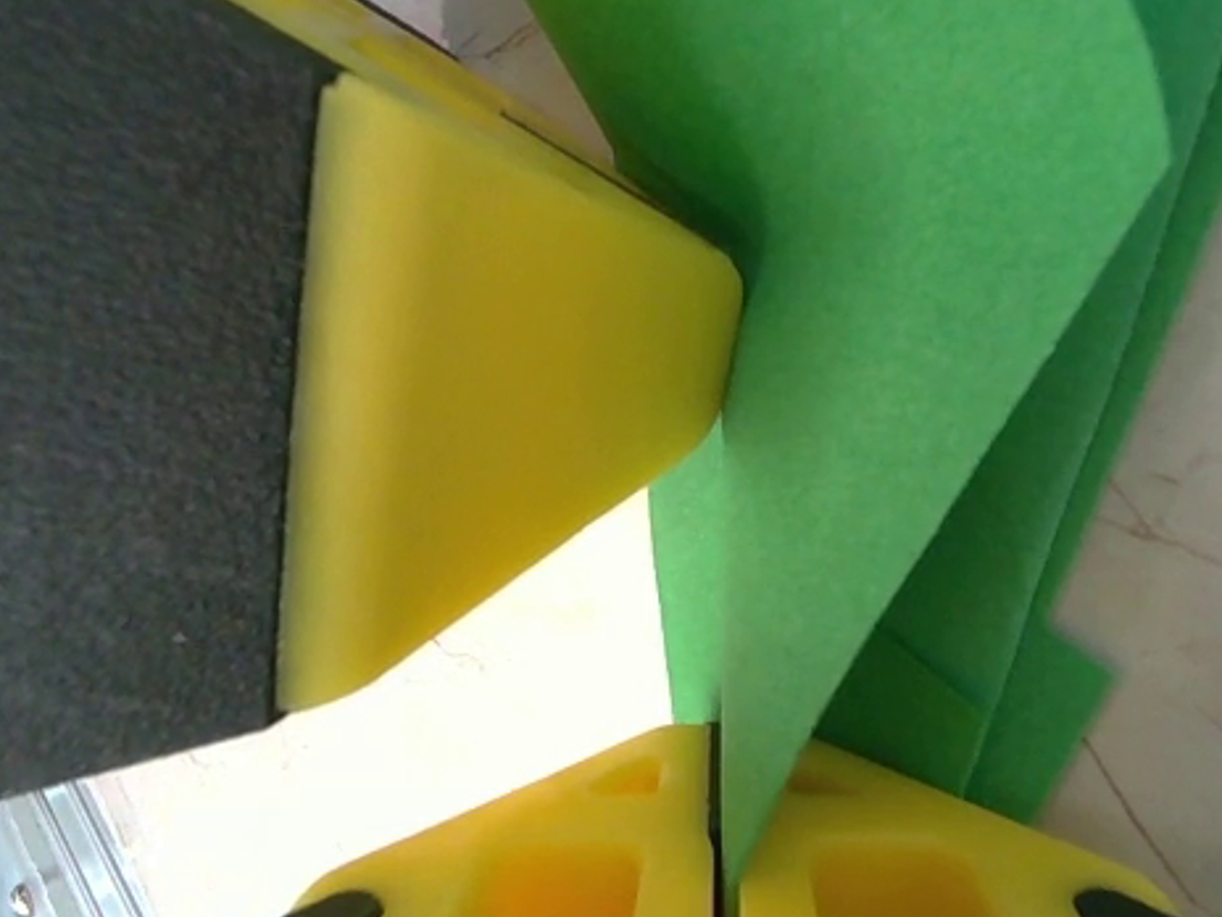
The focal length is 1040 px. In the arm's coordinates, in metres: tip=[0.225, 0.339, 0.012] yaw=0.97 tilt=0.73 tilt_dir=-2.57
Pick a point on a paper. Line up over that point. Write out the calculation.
Paper: at (933, 154)
Where the gripper would land: (749, 765)
Offset right in the image ~ 0.024 m
Offset up in the image ~ 0.054 m
Image right, in the arm's axes = (cos(yaw), sin(yaw)) = (cos(0.97), sin(0.97)) = (0.565, 0.825)
Image up, in the arm's axes = (-sin(yaw), cos(yaw)) = (-0.825, 0.565)
Move = offset right * image right + offset up * image up = 0.024 * (0.565, 0.825) + 0.054 * (-0.825, 0.565) = (-0.031, 0.050) m
New position = tip + move = (0.225, 0.339) + (-0.031, 0.050) = (0.194, 0.389) m
Distance to move = sqrt((-0.031)**2 + 0.050**2) = 0.059 m
Lined up to begin with (within 0.02 m)? 0.059 >= 0.02, so no
